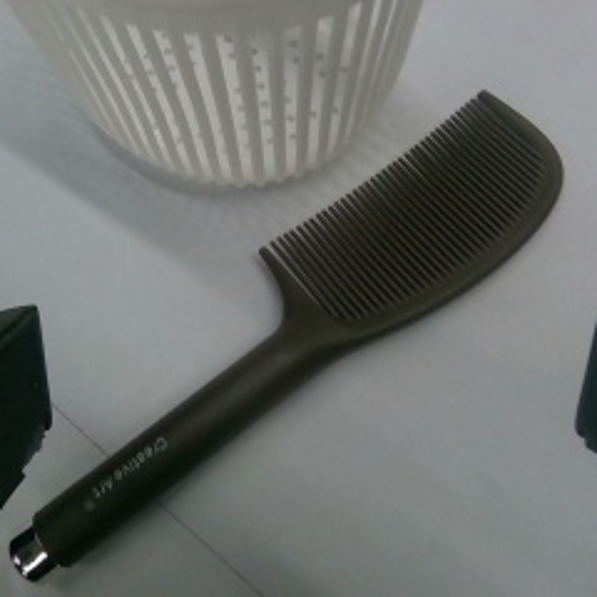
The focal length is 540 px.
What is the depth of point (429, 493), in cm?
16.4
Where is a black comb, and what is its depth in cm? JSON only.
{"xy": [401, 245], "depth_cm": 17.9}
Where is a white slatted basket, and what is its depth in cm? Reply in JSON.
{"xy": [232, 88], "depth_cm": 13.7}
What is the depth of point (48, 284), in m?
0.192
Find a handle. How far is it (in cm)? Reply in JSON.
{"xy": [167, 451], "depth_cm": 15.7}
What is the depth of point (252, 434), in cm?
17.3
